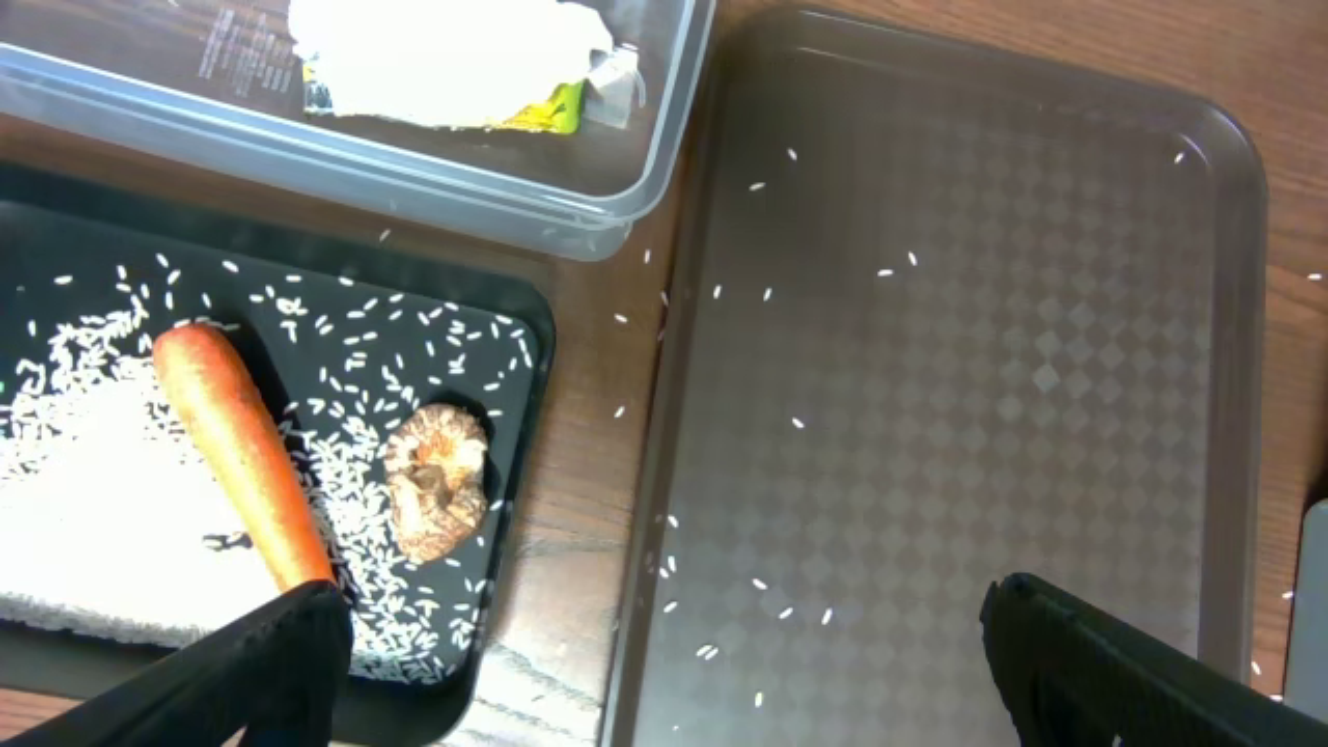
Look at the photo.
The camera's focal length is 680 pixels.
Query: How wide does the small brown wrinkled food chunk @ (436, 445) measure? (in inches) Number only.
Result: 1.4
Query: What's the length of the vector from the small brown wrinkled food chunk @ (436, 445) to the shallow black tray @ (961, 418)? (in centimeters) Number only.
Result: 24.4
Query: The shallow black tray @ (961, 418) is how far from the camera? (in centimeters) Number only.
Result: 32.8
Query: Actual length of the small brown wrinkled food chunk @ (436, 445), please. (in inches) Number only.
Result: 2.4
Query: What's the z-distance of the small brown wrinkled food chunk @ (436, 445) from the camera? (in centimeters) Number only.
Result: 28.2
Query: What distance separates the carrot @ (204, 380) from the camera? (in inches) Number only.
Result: 10.4
